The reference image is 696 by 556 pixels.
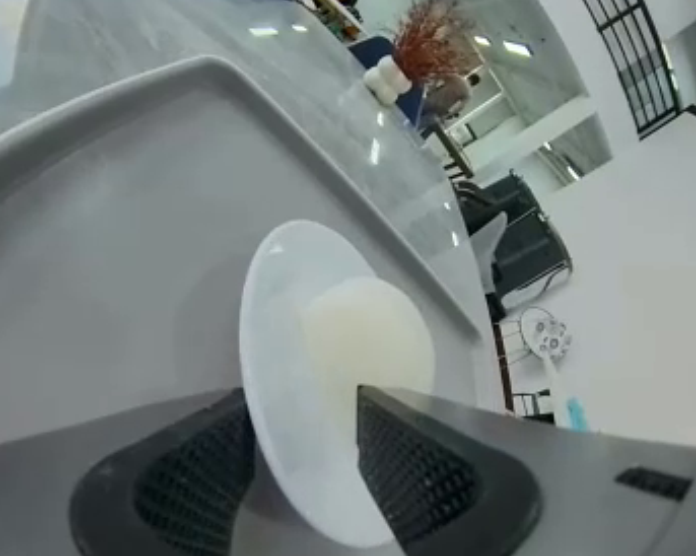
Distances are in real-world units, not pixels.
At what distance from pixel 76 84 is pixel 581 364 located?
3.166 meters

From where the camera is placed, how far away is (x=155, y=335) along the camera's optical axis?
0.325ft

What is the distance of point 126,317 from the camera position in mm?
93

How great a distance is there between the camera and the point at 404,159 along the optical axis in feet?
1.704

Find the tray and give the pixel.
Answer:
(21, 260)

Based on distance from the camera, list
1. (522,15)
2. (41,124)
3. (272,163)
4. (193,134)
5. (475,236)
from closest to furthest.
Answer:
(41,124) → (193,134) → (272,163) → (475,236) → (522,15)

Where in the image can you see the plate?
[285,360]

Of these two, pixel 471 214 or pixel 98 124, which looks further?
pixel 471 214

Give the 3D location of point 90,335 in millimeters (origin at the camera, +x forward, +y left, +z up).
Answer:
(80, 83, -22)

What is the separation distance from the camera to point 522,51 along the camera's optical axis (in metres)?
3.367

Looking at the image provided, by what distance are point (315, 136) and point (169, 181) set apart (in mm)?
193

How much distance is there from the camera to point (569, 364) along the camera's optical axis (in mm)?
2381

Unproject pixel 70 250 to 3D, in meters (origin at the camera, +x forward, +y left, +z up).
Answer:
(0.081, 0.096, 0.007)

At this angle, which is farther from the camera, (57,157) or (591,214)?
(591,214)

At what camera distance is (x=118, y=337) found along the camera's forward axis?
88 mm

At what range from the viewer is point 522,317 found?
9.254 ft

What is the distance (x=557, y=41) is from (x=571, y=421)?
387.6 cm

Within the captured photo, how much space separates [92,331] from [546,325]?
3209 mm

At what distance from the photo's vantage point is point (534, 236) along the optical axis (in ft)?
9.097
